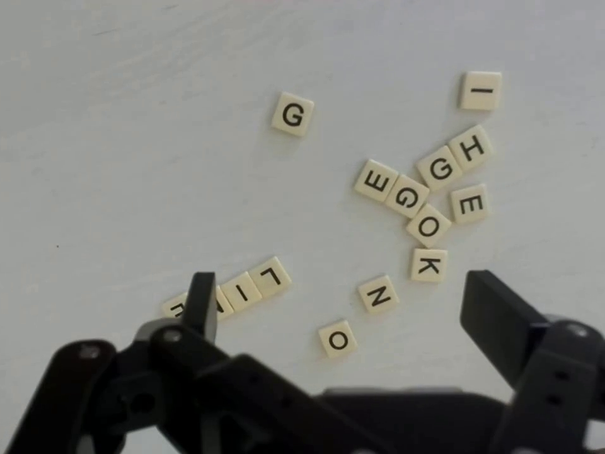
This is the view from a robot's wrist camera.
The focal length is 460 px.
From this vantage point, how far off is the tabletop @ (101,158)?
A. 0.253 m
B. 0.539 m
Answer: A. 0.253 m
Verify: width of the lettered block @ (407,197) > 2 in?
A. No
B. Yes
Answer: A. No
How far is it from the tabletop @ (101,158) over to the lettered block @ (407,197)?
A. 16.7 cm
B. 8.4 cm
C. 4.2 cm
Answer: A. 16.7 cm
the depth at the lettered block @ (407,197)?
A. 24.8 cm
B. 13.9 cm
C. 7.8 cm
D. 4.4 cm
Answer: A. 24.8 cm
